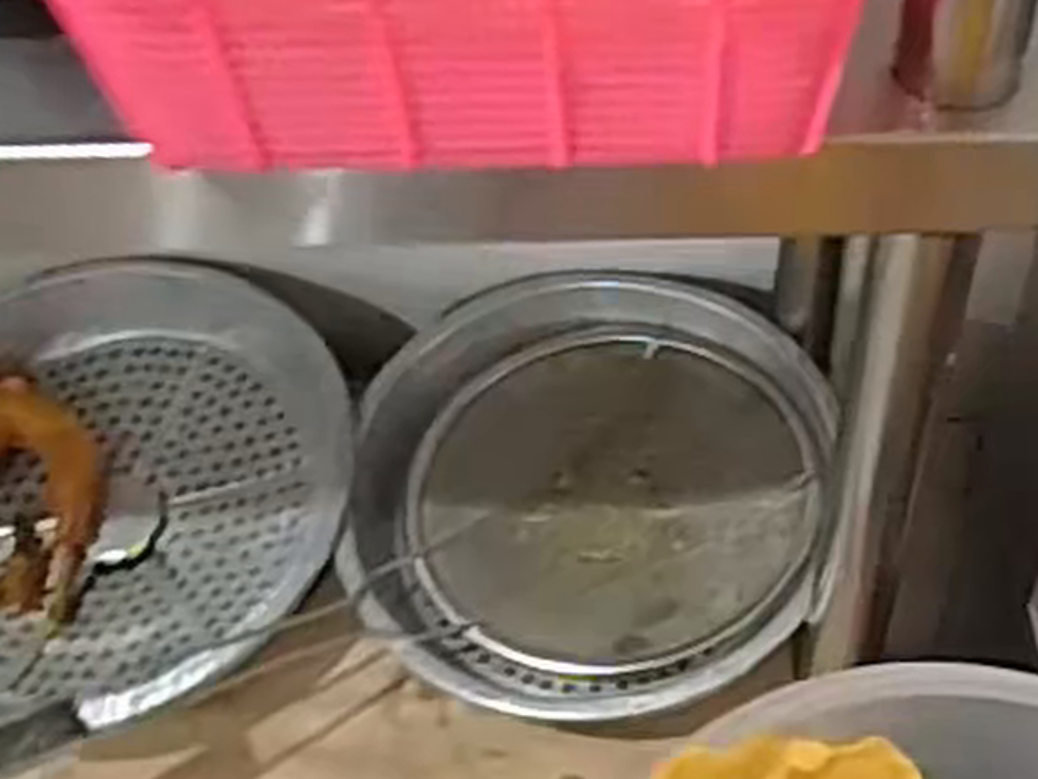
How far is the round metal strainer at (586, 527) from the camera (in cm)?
74.9
